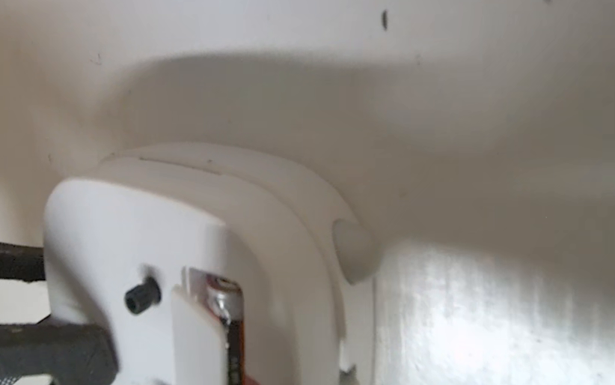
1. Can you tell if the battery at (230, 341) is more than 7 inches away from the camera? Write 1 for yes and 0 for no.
0
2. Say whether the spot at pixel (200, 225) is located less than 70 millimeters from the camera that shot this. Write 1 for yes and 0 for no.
0
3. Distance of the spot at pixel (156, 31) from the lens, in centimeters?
~13.7 centimeters
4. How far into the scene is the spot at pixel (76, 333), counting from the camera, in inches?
~5.0 inches
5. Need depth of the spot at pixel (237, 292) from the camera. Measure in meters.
~0.108 meters
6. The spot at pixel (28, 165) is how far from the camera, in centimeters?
~18.4 centimeters
